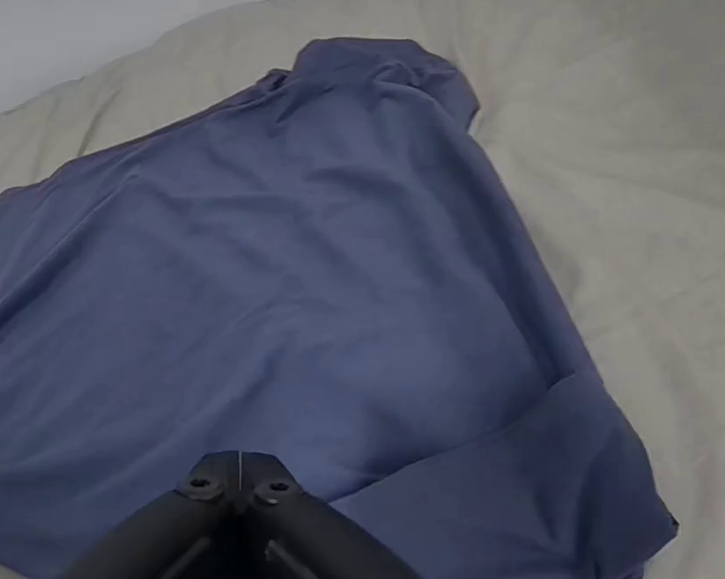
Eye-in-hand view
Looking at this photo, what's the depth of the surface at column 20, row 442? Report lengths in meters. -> 0.29 meters
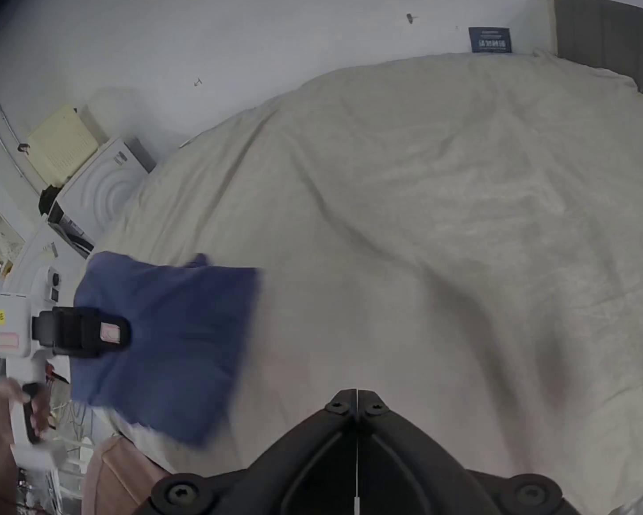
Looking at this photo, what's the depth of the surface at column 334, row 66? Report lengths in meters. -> 0.86 meters
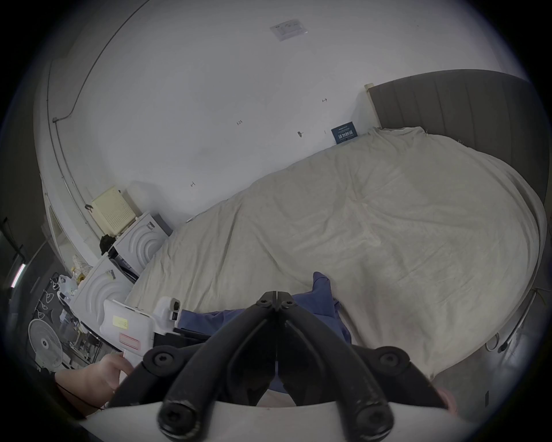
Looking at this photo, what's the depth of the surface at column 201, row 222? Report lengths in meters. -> 1.07 meters
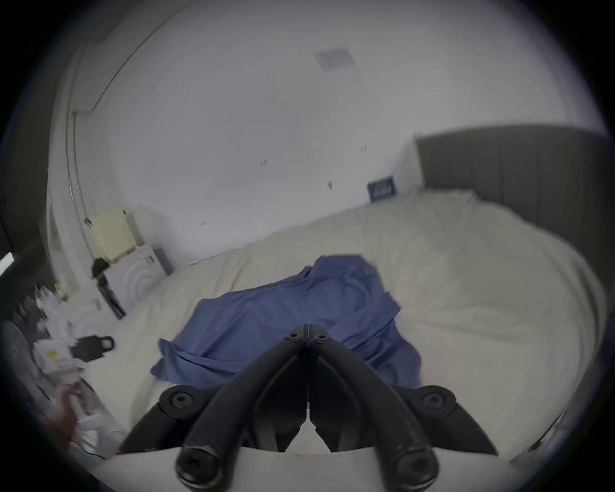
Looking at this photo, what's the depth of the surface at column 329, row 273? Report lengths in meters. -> 0.49 meters
